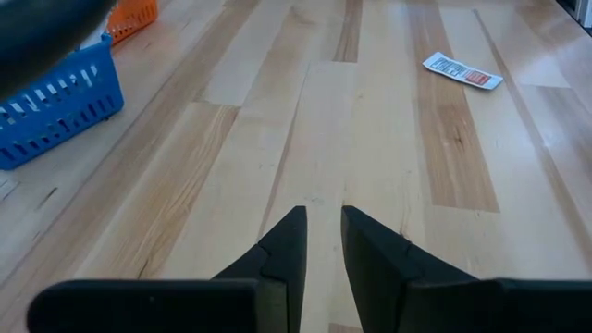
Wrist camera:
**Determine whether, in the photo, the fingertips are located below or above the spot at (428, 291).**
above

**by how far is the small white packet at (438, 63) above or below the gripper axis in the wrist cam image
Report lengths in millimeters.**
up: 54

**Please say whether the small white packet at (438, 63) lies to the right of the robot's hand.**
yes

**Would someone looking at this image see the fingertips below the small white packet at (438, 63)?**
yes

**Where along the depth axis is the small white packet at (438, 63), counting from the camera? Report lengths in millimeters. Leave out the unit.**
282

